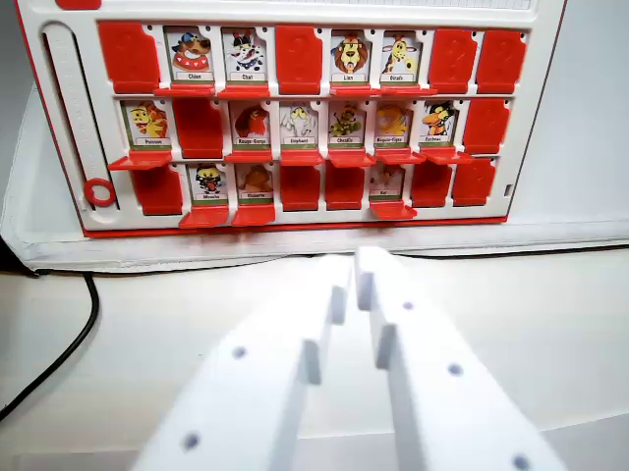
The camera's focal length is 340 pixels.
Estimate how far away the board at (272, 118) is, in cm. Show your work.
Actual size ≈ 30.9 cm
Opposite edges: (49, 118), (534, 118)
Size in pixels = 534 - 49 = 485 px
Distance from the camera = focal length × actual size / size in pixels = 340 × 30.9 / 485 = 21.7 cm
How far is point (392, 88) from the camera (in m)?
0.216
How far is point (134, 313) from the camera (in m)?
0.243
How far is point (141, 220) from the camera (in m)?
0.238
